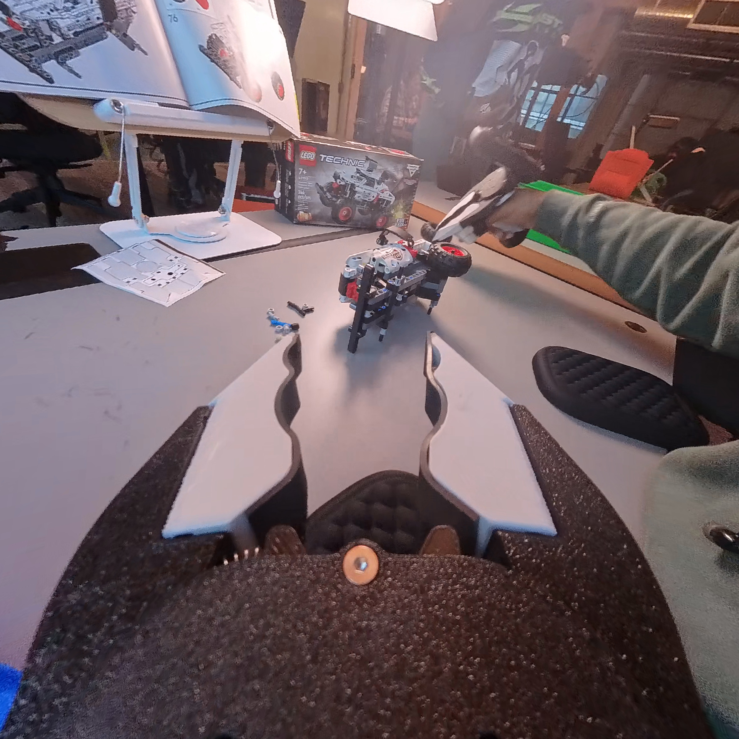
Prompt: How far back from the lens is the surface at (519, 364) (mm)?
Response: The surface at (519, 364) sits about 400 mm away.

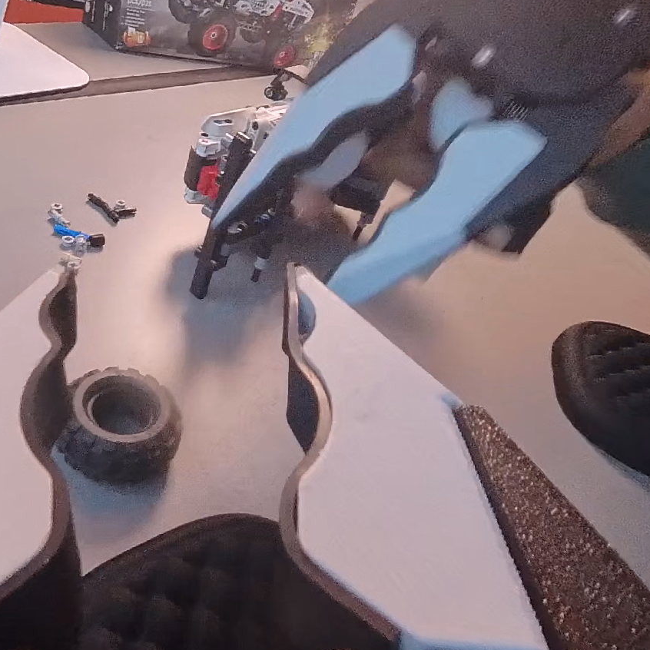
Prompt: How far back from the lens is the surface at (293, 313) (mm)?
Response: The surface at (293, 313) sits about 129 mm away.

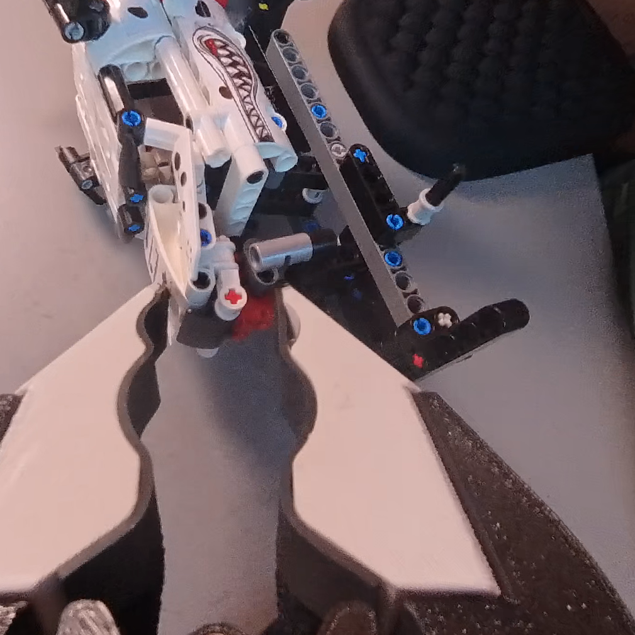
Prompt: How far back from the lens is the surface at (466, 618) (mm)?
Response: The surface at (466, 618) sits about 63 mm away.

